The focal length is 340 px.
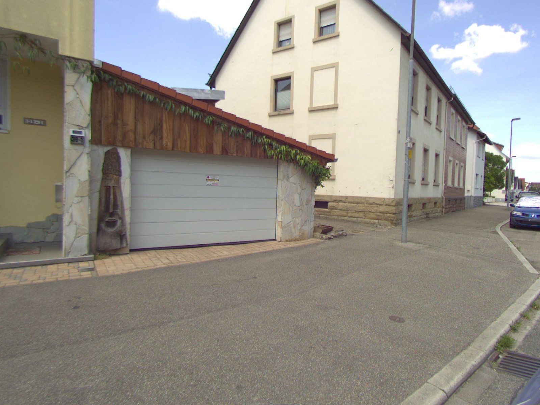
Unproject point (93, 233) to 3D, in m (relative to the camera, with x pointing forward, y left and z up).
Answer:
(6.18, 3.15, -0.53)

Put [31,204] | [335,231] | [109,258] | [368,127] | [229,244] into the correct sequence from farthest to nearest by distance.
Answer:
[368,127] > [335,231] > [229,244] > [31,204] > [109,258]

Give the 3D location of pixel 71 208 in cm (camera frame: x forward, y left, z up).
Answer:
(573, 330, -9)

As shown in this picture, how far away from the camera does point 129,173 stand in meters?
6.60

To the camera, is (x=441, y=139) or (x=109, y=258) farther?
(x=441, y=139)

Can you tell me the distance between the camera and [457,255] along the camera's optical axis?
729 centimetres

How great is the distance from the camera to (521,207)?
14316 millimetres

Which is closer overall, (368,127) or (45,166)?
(45,166)

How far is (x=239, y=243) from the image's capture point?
7932 mm

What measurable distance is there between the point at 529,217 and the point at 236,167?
1324cm

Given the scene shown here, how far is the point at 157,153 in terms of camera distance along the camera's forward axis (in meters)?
6.94

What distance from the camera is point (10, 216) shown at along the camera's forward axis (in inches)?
253

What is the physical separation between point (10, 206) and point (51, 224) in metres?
0.71

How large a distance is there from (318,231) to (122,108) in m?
5.72

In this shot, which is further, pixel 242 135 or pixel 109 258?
pixel 242 135

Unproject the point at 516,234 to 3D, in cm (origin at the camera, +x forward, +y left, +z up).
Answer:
(1185, -902, -112)

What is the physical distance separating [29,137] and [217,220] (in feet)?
12.7

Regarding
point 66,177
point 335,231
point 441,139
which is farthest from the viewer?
point 441,139

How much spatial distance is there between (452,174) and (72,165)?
21929mm

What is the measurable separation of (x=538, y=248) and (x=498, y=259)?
3.44m

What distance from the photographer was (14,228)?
6427 millimetres

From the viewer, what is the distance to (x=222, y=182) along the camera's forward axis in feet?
25.2

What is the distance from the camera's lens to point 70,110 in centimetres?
563
